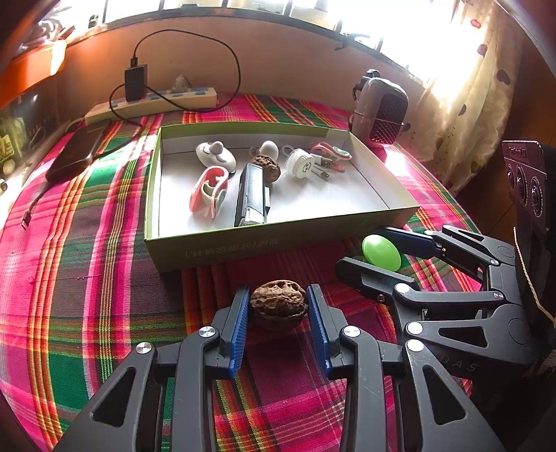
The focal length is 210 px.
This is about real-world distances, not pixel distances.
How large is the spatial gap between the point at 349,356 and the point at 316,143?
238mm

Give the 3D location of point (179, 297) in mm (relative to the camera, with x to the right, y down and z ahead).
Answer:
(-60, 38, 117)

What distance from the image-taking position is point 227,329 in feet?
0.262

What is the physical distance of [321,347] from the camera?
0.249ft

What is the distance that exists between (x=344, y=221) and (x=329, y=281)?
4.5 cm

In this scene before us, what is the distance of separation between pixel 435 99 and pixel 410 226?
25.95 inches

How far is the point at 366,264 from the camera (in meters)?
0.119

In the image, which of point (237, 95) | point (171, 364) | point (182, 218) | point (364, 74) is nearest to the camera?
point (171, 364)

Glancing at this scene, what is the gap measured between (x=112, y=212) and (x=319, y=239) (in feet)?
0.571

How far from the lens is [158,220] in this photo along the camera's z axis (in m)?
0.144

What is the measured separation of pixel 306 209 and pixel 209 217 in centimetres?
8.5

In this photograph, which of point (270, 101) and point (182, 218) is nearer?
point (182, 218)

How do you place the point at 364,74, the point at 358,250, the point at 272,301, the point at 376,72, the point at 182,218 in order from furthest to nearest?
the point at 364,74 → the point at 376,72 → the point at 358,250 → the point at 182,218 → the point at 272,301

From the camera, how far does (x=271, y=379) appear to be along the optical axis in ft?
0.327

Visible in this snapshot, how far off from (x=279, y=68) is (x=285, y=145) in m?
0.316

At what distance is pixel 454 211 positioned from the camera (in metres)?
0.293

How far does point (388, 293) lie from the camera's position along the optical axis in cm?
10.0

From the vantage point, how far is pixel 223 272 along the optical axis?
135 millimetres

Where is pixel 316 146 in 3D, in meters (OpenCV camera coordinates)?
(0.046, -0.106, 0.236)

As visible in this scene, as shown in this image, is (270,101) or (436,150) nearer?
(270,101)

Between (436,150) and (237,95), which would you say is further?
(436,150)

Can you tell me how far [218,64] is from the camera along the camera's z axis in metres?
0.344

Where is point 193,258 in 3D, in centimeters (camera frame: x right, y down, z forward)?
(-5.1, 1.4, 12.2)
